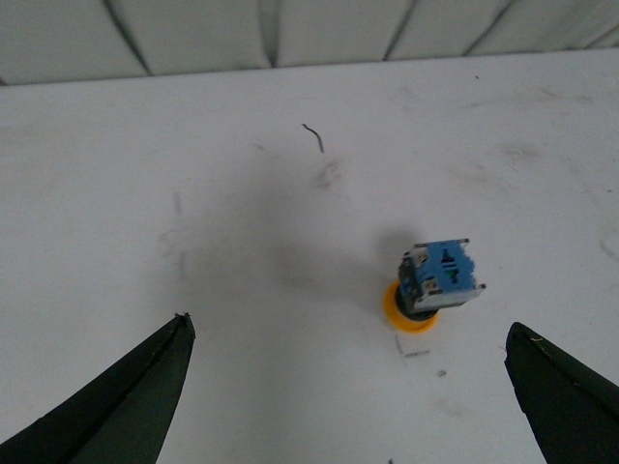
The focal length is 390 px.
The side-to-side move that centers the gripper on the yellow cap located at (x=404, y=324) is 2.1 inches right.
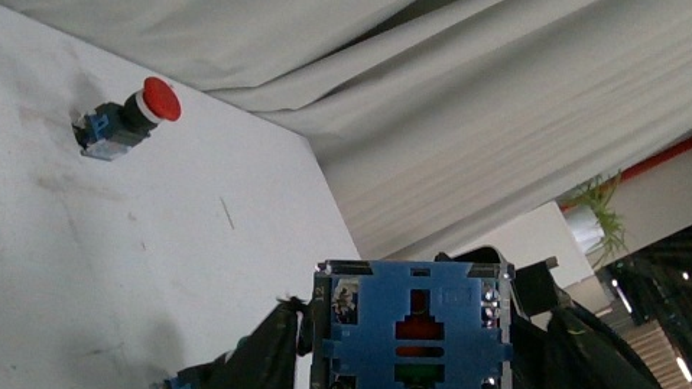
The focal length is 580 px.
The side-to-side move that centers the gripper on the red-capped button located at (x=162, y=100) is 6.4 inches left.
